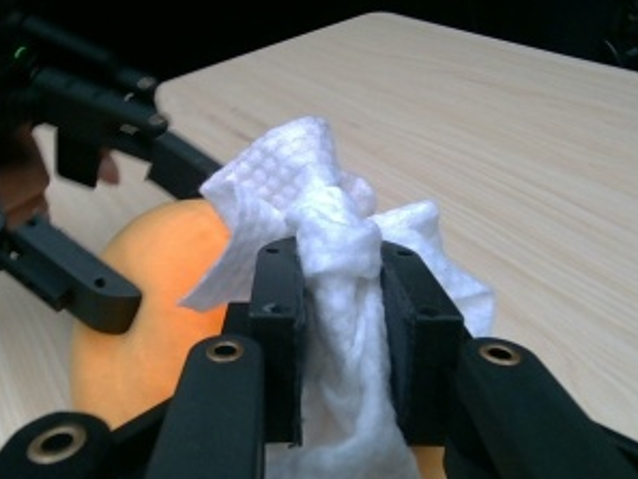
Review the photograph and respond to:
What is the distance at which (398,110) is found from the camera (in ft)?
1.406

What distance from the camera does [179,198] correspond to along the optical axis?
0.182 meters

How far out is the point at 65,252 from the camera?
127 mm

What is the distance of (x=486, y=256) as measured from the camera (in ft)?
0.924

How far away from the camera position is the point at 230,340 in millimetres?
68

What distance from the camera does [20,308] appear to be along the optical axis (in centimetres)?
26.3

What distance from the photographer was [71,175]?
199 millimetres

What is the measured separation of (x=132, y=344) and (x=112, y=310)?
1.3 centimetres

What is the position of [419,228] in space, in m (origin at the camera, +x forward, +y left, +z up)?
(0.125, -0.026, 0.003)

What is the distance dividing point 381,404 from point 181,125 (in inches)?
15.74

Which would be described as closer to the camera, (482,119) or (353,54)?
(482,119)

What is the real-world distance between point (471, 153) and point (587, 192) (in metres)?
0.084

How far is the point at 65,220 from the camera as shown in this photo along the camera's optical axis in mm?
326

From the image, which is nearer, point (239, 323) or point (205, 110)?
point (239, 323)

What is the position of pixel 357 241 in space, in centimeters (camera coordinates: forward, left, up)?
(9.1, -0.7, 0.0)

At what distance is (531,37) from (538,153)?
57.97 inches

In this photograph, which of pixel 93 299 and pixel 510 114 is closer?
pixel 93 299

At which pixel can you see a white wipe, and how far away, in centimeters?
(338, 252), 8.9 centimeters
